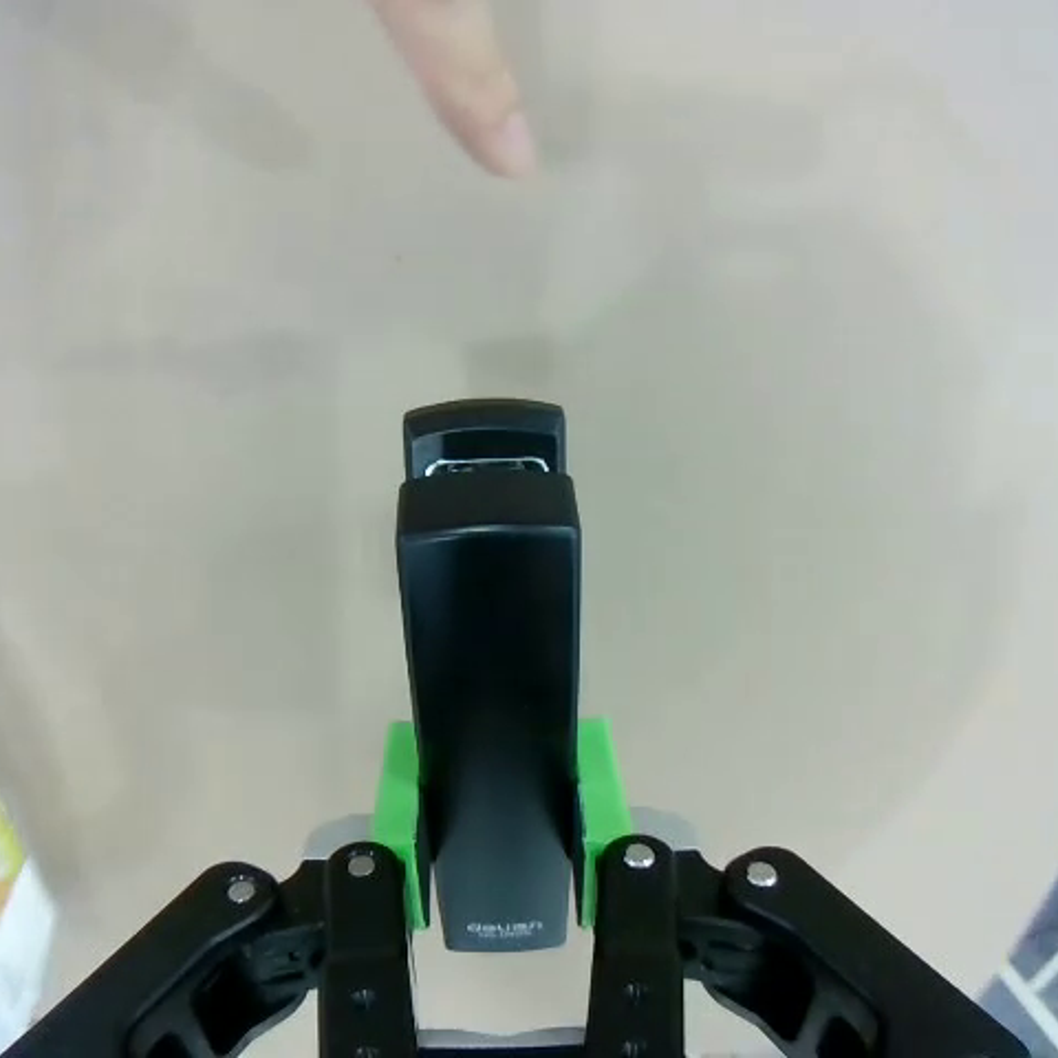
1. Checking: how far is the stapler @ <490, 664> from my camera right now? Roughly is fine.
I'd estimate 12 cm.
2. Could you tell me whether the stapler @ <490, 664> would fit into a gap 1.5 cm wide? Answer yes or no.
No
